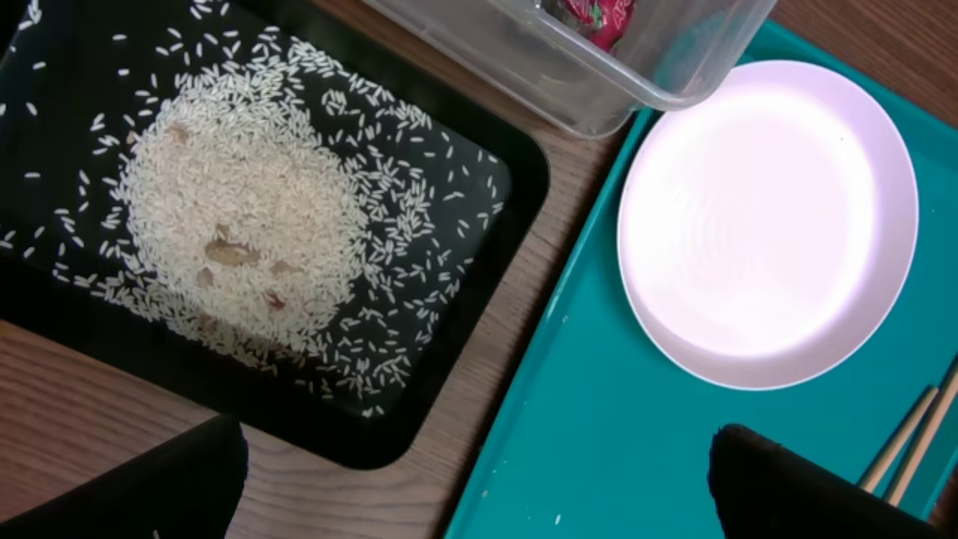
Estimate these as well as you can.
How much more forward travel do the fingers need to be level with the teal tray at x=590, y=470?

5.7 in

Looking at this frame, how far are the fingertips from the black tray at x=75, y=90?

10.8 in

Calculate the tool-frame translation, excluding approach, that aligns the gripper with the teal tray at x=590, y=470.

right: 2.7 in, down: 6.8 in

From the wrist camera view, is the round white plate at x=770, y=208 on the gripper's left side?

no

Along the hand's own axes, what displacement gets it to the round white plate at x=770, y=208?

right: 6.9 in, down: 0.9 in, forward: 8.2 in

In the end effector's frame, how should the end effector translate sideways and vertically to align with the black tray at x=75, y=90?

left: 7.8 in, up: 1.9 in

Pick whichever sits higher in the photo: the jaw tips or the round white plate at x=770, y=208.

the round white plate at x=770, y=208

